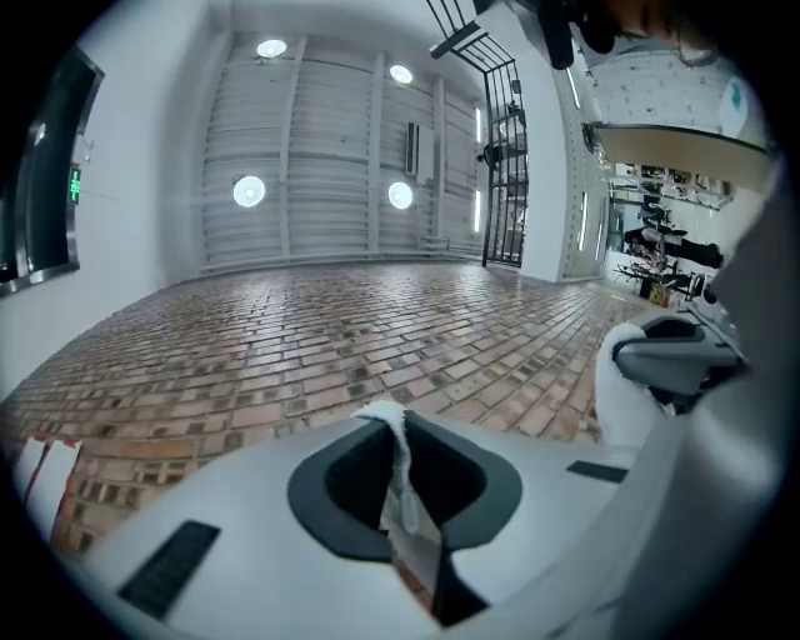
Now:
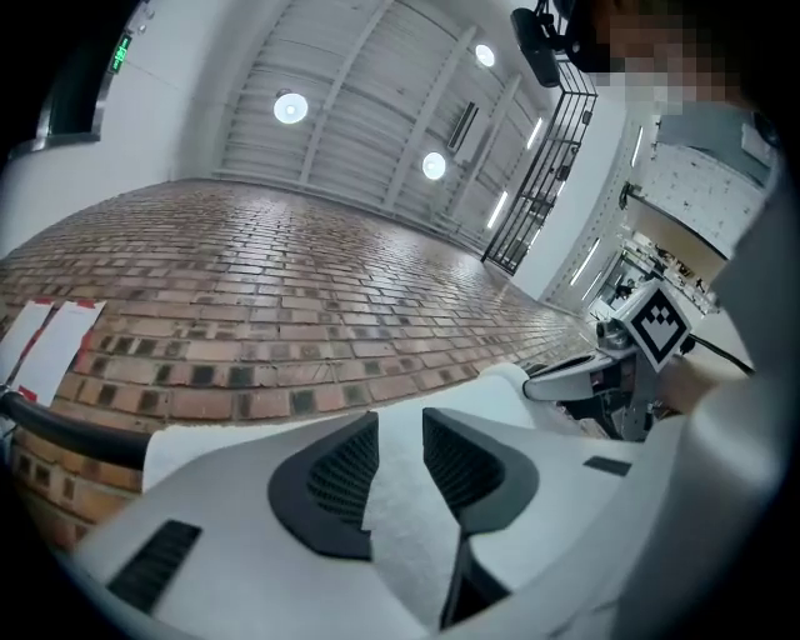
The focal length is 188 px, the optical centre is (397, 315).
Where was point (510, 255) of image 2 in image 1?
[509, 248]
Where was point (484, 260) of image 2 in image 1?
[485, 264]
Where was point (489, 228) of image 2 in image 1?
[477, 231]
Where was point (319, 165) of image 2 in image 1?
[296, 234]
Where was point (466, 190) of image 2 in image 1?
[441, 205]
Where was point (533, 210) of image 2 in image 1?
[511, 195]
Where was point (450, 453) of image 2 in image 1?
on the gripper
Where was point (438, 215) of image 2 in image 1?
[424, 240]
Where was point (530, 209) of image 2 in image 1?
[508, 195]
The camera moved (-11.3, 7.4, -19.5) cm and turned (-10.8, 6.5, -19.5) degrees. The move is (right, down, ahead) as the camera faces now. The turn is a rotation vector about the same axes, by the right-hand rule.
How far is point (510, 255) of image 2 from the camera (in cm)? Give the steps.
Match in image 1: (509, 248)
Lens distortion: too large to triangulate
Depth ≈ 340.4 cm
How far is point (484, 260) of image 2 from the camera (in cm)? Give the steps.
Match in image 1: (485, 264)
Lens distortion: small
Corrected for the turn = (485, 264) rotated by (10.8, -6.5, 19.5) degrees = (482, 258)
Disparity in x = 482 − 484 = -2 px, too small to triangulate
Depth ≈ 374.2 cm
